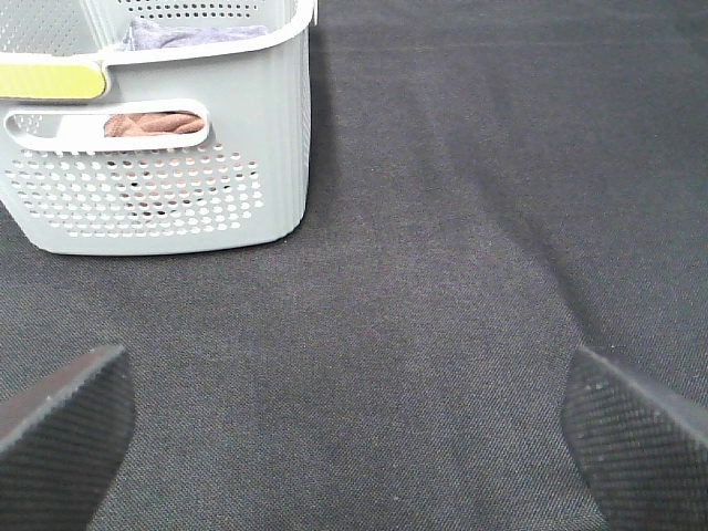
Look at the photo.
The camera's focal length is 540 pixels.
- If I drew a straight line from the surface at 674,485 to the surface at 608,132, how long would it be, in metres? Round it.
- 0.54 metres
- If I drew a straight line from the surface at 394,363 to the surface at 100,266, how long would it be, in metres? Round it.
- 0.25 metres
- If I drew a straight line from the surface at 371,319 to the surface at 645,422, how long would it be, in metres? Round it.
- 0.32 metres
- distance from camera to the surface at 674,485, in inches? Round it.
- 3 inches
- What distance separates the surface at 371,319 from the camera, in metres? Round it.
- 0.41 metres
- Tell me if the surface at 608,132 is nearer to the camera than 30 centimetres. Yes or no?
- No
